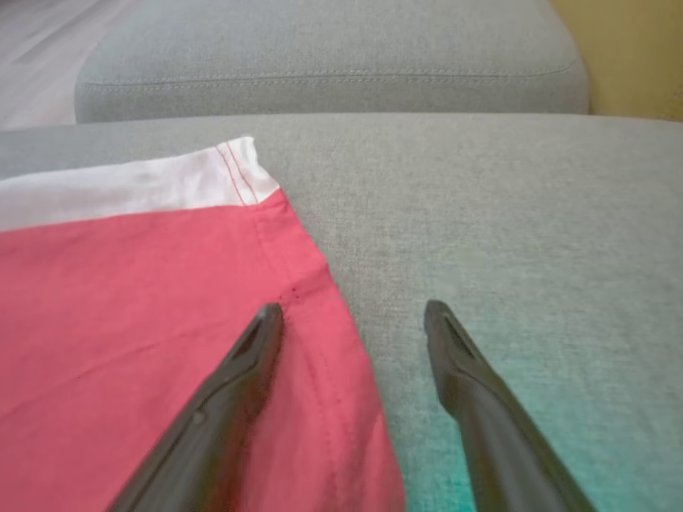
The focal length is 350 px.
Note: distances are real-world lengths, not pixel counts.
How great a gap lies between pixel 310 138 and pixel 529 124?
12.6cm

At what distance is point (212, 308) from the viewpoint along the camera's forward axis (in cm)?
11.4

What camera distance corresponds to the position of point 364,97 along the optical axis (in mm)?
341

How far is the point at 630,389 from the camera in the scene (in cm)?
9.7

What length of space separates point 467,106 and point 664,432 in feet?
1.036

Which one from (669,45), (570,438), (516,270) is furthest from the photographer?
(669,45)

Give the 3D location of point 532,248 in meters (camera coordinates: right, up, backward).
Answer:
(0.073, 0.003, -0.134)

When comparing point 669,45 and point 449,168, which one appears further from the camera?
point 669,45

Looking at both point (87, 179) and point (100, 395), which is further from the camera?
point (87, 179)

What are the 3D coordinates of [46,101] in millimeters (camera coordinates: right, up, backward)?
(-907, 477, -1098)

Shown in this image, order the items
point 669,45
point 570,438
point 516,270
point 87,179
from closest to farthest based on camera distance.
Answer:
point 570,438
point 516,270
point 87,179
point 669,45

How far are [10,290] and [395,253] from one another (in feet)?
0.456

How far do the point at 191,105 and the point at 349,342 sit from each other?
34.6 centimetres

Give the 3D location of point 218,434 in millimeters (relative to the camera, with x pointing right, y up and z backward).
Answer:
(-24, -36, -67)

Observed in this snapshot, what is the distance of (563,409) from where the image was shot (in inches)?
3.72

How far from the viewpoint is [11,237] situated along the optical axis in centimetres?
13.7

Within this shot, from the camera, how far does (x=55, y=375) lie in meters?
0.099

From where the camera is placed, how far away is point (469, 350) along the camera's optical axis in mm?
86

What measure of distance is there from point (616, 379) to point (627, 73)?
0.365 metres

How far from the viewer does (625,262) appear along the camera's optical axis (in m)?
0.128

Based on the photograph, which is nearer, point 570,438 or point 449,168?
point 570,438

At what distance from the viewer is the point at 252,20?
372mm

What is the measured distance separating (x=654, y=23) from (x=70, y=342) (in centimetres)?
46.5
